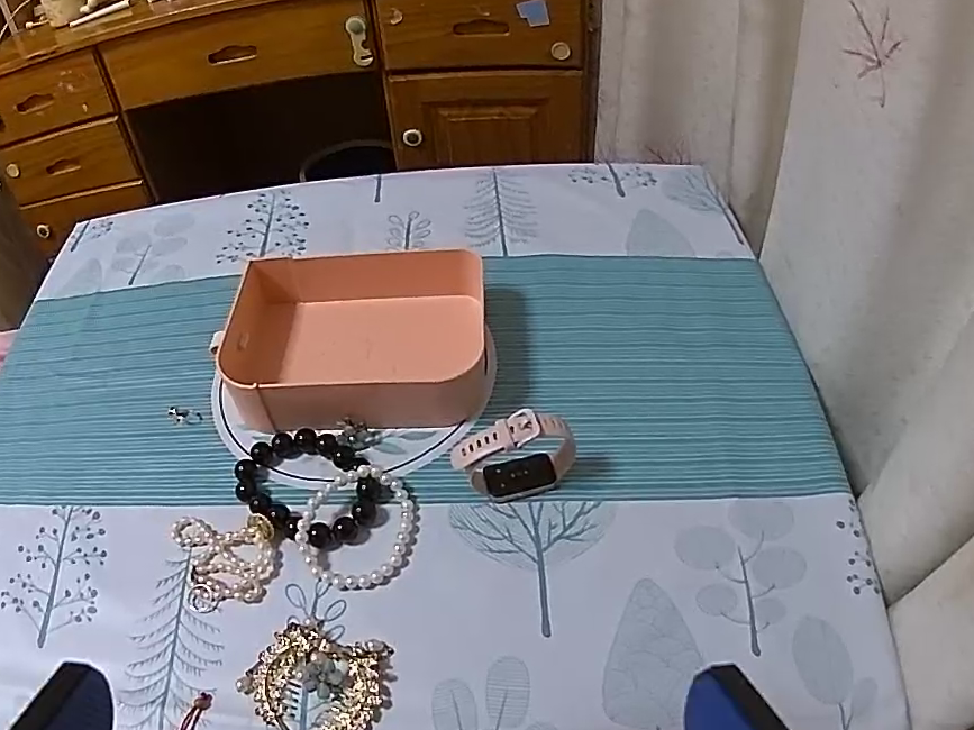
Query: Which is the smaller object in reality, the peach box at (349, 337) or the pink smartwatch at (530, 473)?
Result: the pink smartwatch
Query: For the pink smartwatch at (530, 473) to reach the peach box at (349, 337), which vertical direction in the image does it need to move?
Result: up
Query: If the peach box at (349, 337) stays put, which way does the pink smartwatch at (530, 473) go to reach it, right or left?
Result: left
